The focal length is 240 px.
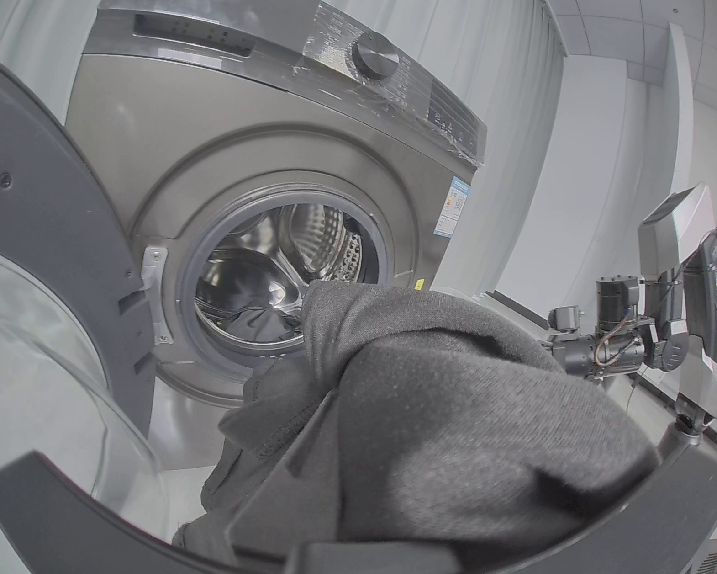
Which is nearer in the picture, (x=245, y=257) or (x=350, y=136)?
(x=350, y=136)

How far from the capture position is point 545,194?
188.7cm

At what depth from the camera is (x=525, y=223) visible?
2.08m

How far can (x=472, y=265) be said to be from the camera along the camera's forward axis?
1.80m

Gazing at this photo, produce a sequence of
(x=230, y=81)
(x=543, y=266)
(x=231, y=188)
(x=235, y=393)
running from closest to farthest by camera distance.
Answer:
(x=230, y=81) < (x=231, y=188) < (x=235, y=393) < (x=543, y=266)

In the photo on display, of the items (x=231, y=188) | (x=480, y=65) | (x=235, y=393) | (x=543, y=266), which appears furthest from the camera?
(x=543, y=266)

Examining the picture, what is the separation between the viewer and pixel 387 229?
36.7cm

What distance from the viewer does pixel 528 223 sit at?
2.06 meters

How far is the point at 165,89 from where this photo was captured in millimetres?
128

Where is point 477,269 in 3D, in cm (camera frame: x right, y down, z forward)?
(102.2, -13.4, 190.1)

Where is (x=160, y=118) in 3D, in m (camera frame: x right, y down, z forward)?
(-0.180, -0.147, 0.140)

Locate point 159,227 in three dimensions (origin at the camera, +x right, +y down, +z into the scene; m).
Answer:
(-0.208, -0.058, 0.196)

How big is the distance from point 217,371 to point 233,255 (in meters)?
0.30

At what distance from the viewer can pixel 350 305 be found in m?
0.09

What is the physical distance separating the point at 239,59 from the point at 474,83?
4.501ft

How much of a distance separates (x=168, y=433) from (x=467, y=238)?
1.75 meters

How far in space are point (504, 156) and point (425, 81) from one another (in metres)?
1.59

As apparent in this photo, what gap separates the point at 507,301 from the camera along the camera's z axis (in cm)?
229.8

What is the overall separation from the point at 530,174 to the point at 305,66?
2.43 meters

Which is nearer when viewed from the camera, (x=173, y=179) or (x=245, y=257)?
(x=173, y=179)

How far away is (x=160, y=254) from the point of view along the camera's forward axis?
207 millimetres

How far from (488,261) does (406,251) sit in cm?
190.0

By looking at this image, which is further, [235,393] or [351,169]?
[235,393]
